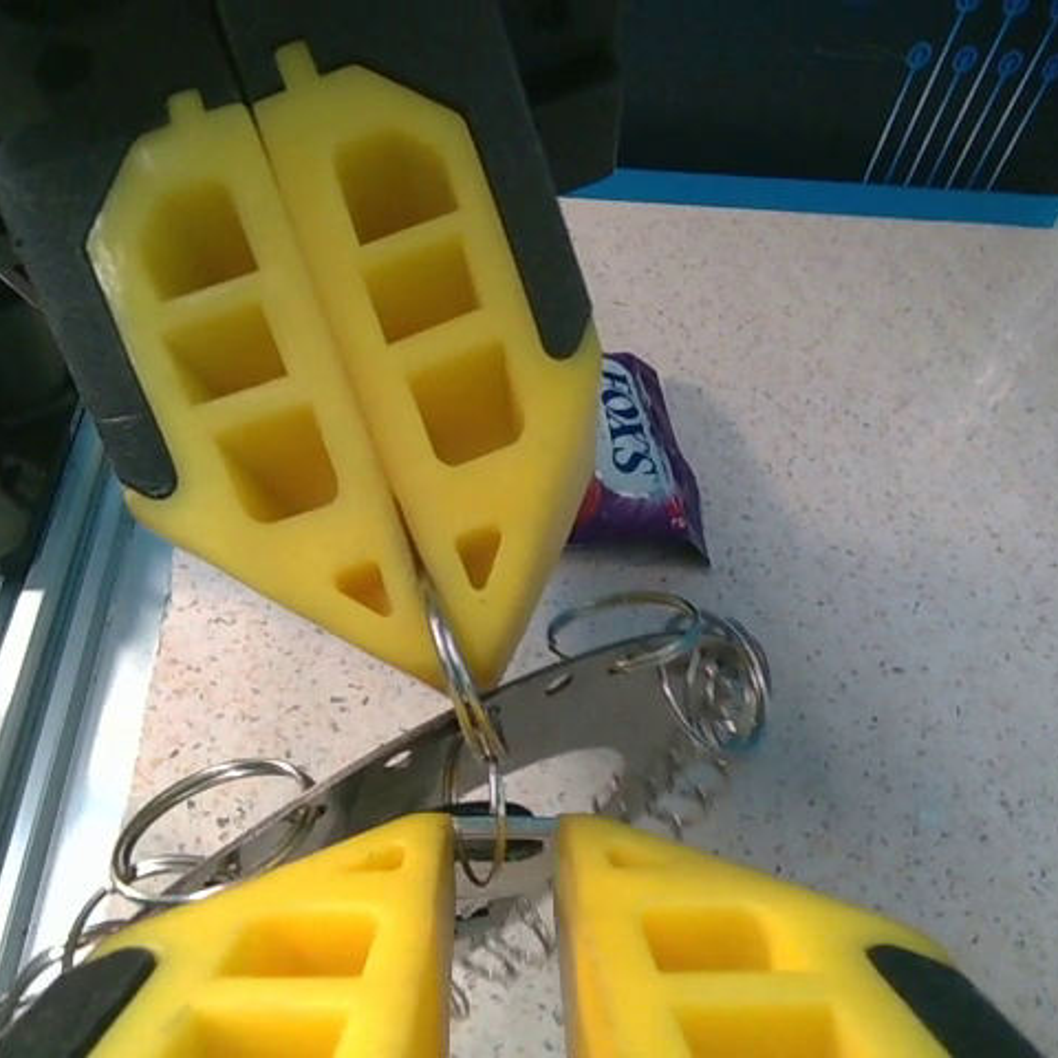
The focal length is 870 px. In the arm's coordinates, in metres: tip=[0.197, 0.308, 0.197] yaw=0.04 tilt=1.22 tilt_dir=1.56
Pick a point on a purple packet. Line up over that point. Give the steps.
Purple packet: pixel (633, 452)
Going straight down, the gripper lands: below the image
Offset right in the image ≈ 0.080 m
Offset up in the image ≈ 0.253 m
Image right, in the arm's axes = (cos(yaw), sin(yaw)) = (cos(0.04), sin(0.04)) = (0.999, 0.040)
Image up, in the arm's axes = (-sin(yaw), cos(yaw)) = (-0.040, 0.999)
Move = offset right × image right + offset up × image up = 0.080 × (0.999, 0.040) + 0.253 × (-0.040, 0.999) = (0.070, 0.256) m
Goal = tip + move = (0.197, 0.308) + (0.070, 0.256) = (0.267, 0.564) m
Distance to move = √(0.070² + 0.256²) = 0.265 m
Lined up before the move (within 0.02 m)? 0.265 ≥ 0.02, so no
